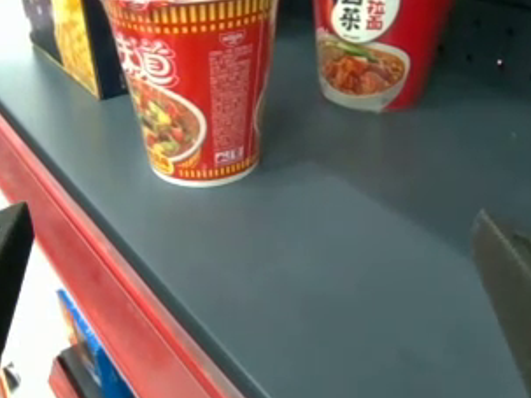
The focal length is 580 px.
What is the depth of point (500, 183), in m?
0.290
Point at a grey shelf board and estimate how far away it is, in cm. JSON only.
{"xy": [393, 312], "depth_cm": 22.8}
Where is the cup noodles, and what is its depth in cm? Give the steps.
Pixel: (190, 69)
Endpoints: (128, 87), (274, 40)
Apparent span = √((274 - 128)² + (87 - 40)²) = 153 px
Actual span ≈ 7.0 cm
Distance = focal length · actual span / apparent span = 580 · 7.0 / 153 = 26.5 cm
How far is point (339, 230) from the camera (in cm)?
27.2
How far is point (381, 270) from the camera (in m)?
0.248
